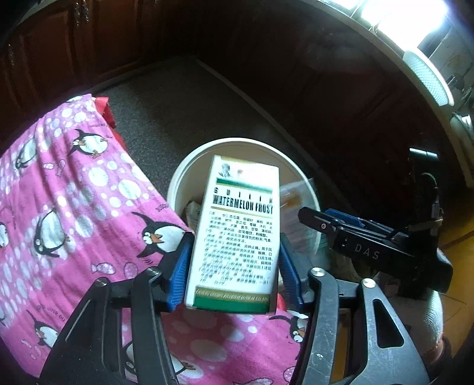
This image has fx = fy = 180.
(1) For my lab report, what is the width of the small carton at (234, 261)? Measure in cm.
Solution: Around 4.8 centimetres across.
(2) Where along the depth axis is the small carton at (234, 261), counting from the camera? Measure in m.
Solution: It's about 0.094 metres away.
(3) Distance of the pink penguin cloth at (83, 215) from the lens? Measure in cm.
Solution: The camera is 12.3 centimetres from the pink penguin cloth at (83, 215).
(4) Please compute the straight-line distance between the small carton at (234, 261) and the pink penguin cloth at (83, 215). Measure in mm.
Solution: It's about 142 millimetres.
